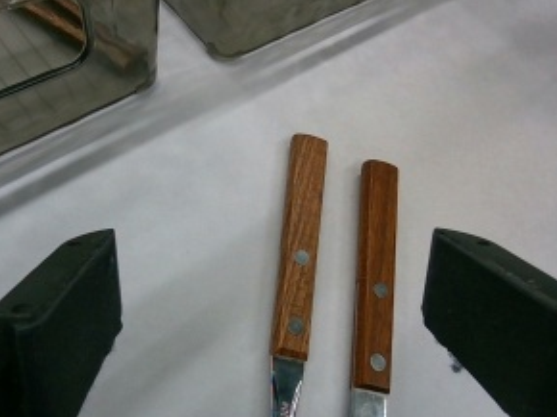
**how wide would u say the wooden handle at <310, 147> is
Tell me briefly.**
Maybe 1.4 centimeters.

